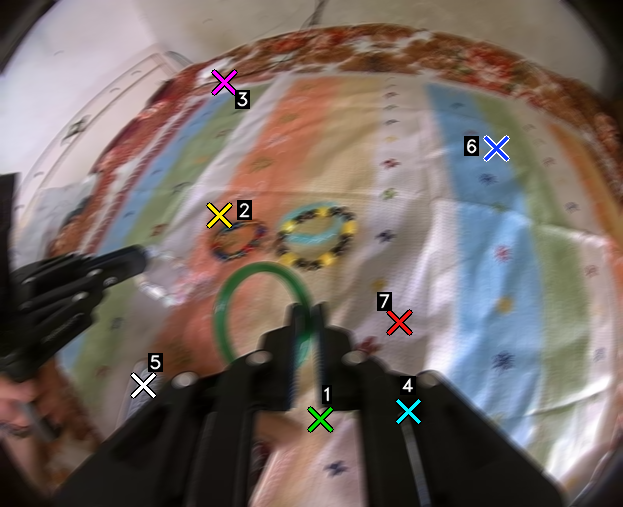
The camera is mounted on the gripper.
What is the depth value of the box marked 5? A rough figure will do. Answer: 0.15 m
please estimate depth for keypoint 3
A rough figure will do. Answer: 0.63 m
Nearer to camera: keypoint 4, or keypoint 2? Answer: keypoint 4
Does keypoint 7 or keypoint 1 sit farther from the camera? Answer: keypoint 7
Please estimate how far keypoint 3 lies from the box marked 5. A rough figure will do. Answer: 0.87 m
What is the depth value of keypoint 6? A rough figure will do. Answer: 0.28 m
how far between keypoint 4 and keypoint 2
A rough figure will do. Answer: 0.31 m
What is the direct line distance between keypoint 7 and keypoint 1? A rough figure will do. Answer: 0.11 m
